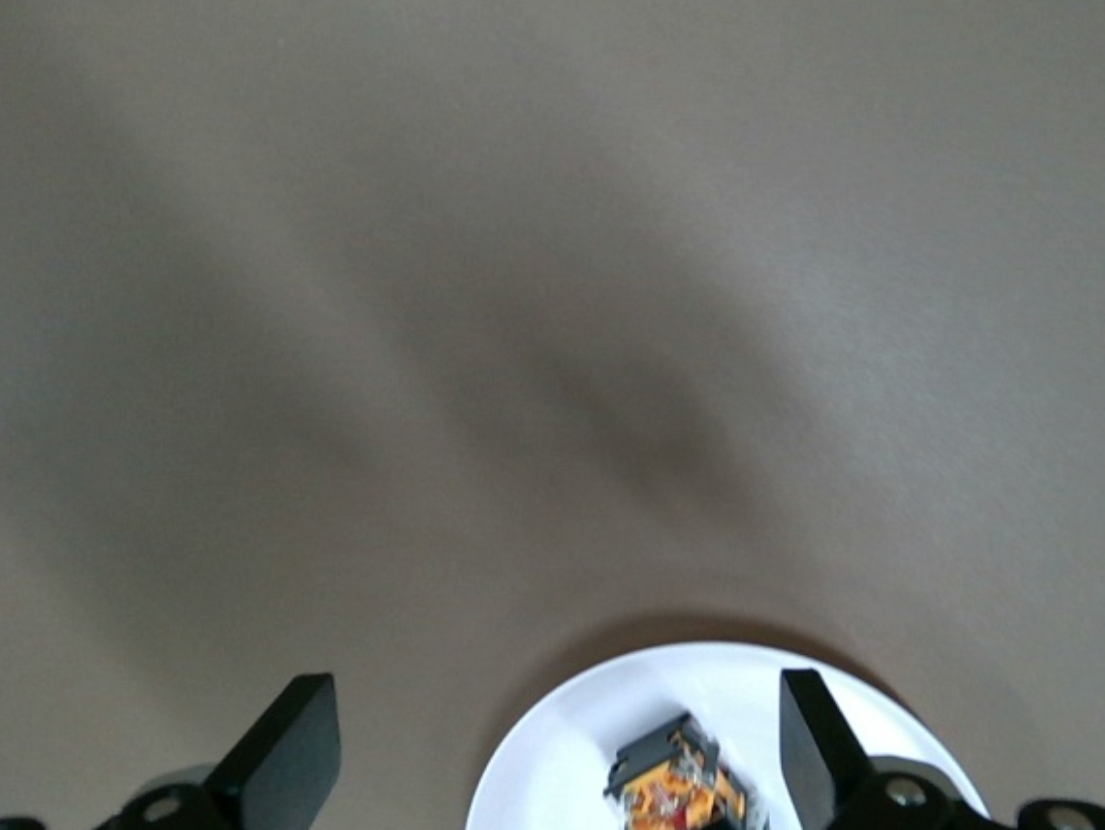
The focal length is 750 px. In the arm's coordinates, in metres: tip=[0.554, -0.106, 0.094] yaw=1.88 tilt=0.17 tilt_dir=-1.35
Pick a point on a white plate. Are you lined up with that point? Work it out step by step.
White plate: pixel (539, 813)
Where the gripper would land: (622, 549)
Offset right in the picture ≈ -0.031 m
Offset up in the picture ≈ -0.100 m
Picture right, in the arm's axes = (cos(yaw), sin(yaw)) = (cos(1.88), sin(1.88)) = (-0.304, 0.953)
Picture up, in the arm's axes = (-sin(yaw), cos(yaw)) = (-0.953, -0.304)
Move = offset right × picture right + offset up × picture up = -0.031 × (-0.304, 0.953) + (-0.100) × (-0.953, -0.304) = (0.105, 0.001) m
Goal = tip + move = (0.554, -0.106) + (0.105, 0.001) = (0.659, -0.105) m
Length of the move = √(0.105² + 0.001²) = 0.105 m
Lined up (within 0.02 m)? 0.105 ≥ 0.02, so no
